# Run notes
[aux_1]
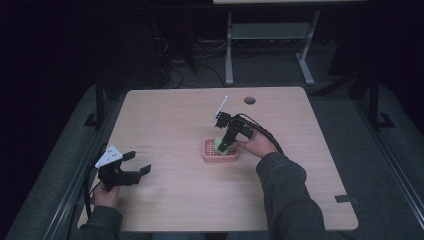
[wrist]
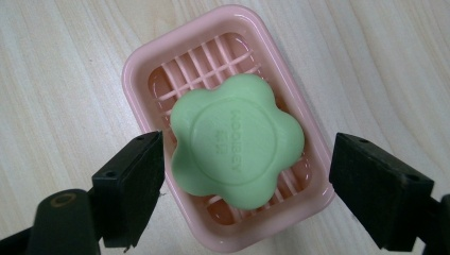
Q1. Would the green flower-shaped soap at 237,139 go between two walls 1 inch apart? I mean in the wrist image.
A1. no

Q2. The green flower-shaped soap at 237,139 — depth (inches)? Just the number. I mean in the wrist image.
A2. 4.0

